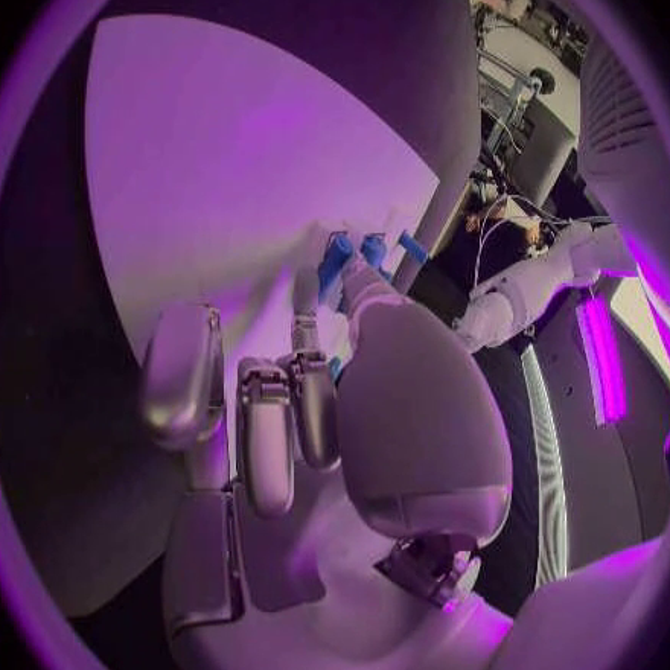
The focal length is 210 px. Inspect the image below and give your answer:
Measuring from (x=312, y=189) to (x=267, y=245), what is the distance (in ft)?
0.121

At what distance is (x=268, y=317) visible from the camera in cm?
14.1

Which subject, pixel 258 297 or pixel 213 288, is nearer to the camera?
pixel 213 288

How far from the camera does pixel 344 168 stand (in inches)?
4.48

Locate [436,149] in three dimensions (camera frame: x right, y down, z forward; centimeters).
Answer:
(13.0, -19.3, 20.5)

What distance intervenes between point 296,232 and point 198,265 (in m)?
0.059

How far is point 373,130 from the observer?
0.110 meters

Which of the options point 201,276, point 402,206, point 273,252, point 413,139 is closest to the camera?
point 201,276

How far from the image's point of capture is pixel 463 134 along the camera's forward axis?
0.254 meters

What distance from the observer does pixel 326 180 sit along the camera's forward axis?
0.109 meters

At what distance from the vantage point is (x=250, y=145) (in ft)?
0.213

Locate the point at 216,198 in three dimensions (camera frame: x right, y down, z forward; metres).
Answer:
(-0.047, -0.044, 0.068)

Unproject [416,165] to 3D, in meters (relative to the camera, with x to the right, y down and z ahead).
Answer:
(0.089, -0.150, 0.185)

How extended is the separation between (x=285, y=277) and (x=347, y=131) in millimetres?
84

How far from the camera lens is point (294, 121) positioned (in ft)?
0.235

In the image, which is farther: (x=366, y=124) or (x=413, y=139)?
(x=413, y=139)

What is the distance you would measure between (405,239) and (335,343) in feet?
0.520

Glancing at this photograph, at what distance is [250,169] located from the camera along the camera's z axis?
0.235 ft

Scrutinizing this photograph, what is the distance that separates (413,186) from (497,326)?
32.1 centimetres

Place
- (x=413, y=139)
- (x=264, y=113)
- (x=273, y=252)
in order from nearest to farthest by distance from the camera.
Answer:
(x=264, y=113) → (x=273, y=252) → (x=413, y=139)

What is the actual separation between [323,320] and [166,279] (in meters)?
0.166

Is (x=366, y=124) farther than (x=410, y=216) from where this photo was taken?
No

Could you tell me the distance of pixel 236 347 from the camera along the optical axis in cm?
13.0
